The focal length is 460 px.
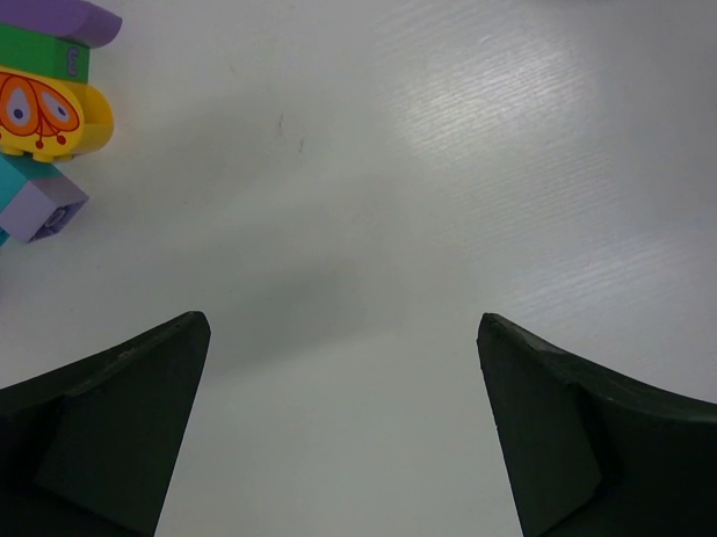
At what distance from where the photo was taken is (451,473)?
0.329 metres

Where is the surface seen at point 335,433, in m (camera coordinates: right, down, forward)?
(-0.016, 0.116, 0.317)

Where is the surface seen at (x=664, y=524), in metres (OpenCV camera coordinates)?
(0.043, 0.036, 0.064)

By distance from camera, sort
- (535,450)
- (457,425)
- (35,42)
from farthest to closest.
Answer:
1. (457,425)
2. (35,42)
3. (535,450)

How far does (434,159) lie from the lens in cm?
26.5

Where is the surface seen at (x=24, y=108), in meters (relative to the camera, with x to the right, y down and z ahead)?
(-0.166, -0.080, 0.223)

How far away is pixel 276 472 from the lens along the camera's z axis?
0.326 meters

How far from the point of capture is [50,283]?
283 millimetres

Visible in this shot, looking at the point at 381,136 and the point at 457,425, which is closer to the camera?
the point at 381,136

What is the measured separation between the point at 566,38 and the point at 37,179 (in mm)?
296

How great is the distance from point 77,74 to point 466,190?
0.224 metres

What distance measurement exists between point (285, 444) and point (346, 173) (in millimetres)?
194

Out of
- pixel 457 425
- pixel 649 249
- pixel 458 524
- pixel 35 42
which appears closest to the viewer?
pixel 35 42

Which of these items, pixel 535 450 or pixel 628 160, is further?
pixel 628 160

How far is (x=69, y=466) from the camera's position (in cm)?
8.0

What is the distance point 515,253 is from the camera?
11.12 inches

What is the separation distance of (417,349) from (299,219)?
114 millimetres

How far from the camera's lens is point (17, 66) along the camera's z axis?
0.218 m

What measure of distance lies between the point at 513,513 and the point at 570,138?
273 mm

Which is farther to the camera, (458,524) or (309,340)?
(458,524)

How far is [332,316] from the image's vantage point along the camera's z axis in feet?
0.959

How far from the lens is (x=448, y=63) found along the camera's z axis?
9.87 inches

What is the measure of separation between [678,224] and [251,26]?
0.914 feet
